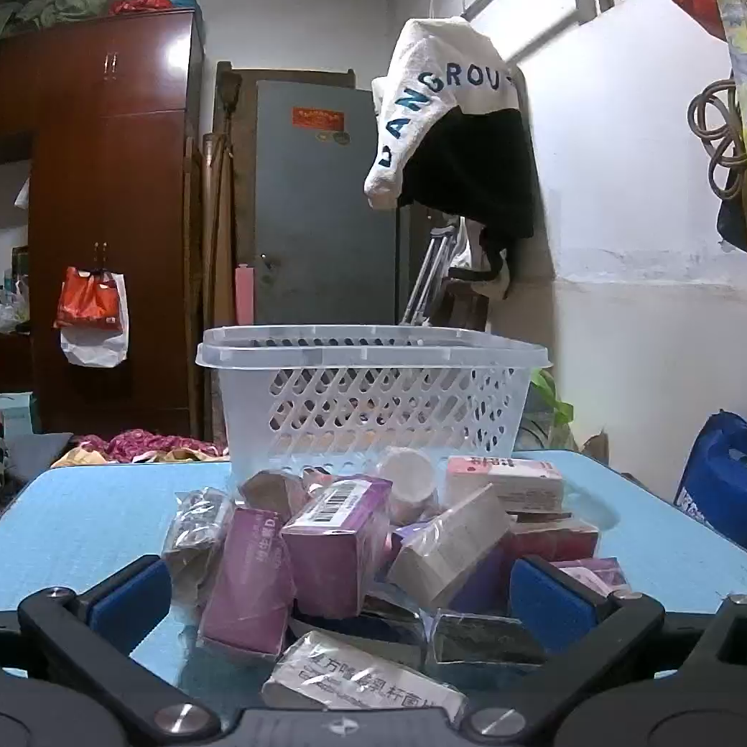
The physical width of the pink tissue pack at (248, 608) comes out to 1.4 inches.
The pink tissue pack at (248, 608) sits 8.5 inches from the camera.
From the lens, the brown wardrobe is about 77.3 inches away.
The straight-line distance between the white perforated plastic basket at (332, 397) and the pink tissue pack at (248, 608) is 8.0 inches.
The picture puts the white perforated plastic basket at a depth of 15.3 inches.
